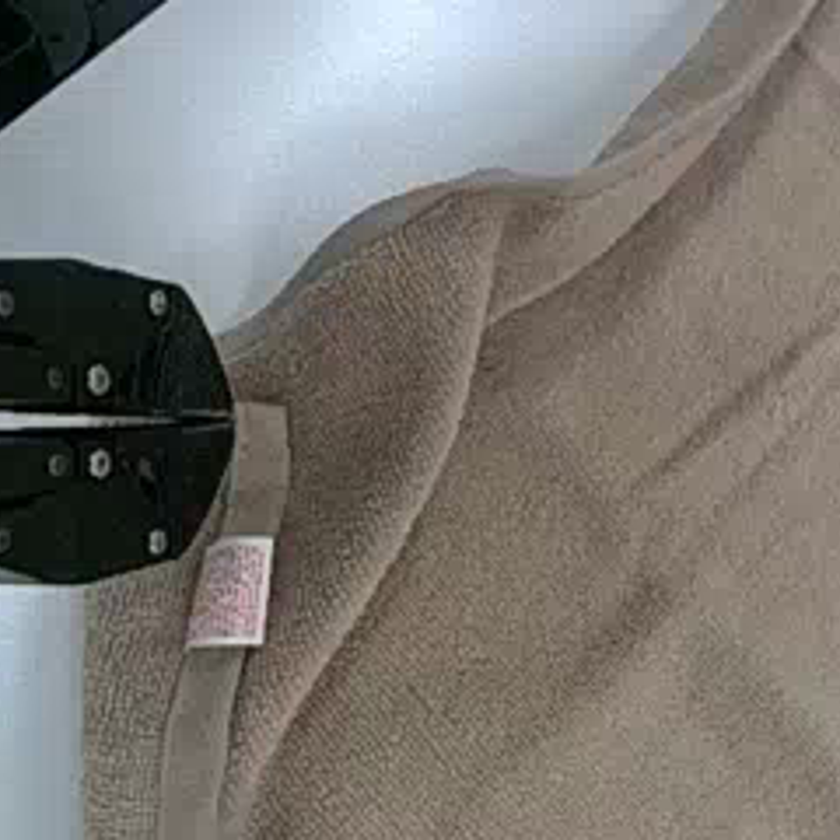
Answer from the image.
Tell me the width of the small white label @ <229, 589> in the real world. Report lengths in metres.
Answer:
0.018 metres.
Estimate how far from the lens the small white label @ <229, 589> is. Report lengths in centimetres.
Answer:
19.3 centimetres.
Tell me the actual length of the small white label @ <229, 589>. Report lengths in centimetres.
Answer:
2.7 centimetres.
